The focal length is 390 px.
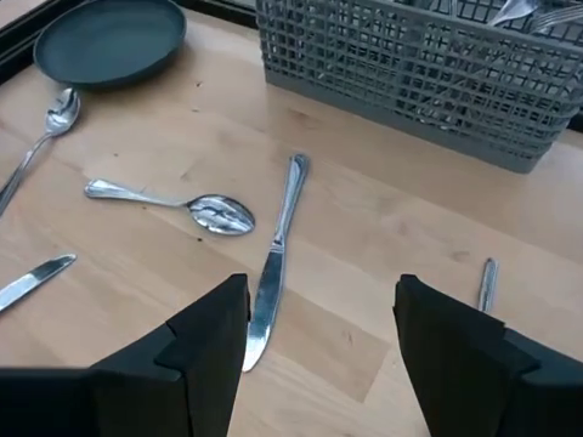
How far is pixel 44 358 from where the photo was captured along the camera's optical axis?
0.304m

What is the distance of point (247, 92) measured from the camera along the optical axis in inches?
18.26

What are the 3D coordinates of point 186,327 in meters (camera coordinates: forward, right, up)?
(0.071, -0.019, -0.020)

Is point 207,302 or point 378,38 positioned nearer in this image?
point 207,302

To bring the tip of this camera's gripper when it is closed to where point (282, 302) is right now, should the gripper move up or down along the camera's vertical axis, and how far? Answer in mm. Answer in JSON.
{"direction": "down", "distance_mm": 50}

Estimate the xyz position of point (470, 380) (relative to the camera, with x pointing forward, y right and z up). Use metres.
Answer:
(0.069, 0.032, -0.029)

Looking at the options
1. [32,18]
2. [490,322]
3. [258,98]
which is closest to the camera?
[490,322]

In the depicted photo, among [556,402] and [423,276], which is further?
[423,276]

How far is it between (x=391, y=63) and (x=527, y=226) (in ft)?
0.625

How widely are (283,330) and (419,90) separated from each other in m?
0.250

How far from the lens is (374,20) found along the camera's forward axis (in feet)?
1.118

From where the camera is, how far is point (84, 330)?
315 millimetres

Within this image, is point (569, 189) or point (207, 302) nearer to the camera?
point (207, 302)

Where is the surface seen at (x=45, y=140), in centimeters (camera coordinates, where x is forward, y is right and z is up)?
(43.4, -27.6, 8.8)

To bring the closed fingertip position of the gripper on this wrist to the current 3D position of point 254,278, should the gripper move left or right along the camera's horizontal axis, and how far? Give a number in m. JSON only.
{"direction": "left", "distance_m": 0.041}

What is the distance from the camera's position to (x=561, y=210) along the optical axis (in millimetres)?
354

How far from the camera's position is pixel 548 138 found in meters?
0.339

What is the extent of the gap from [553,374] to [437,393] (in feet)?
0.092

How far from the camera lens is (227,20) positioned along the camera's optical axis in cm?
54.9

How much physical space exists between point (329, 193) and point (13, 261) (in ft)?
0.981

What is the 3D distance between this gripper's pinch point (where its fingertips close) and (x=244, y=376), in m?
0.210

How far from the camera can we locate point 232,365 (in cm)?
8.4

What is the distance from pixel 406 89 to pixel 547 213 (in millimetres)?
171

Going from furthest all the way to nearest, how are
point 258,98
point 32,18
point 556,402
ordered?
point 32,18 > point 258,98 > point 556,402

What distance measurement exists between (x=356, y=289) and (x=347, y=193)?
0.321 feet

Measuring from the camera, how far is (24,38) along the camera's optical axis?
53.5 centimetres

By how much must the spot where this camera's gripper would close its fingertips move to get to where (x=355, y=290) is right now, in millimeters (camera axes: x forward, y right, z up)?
(213, 43, -40)
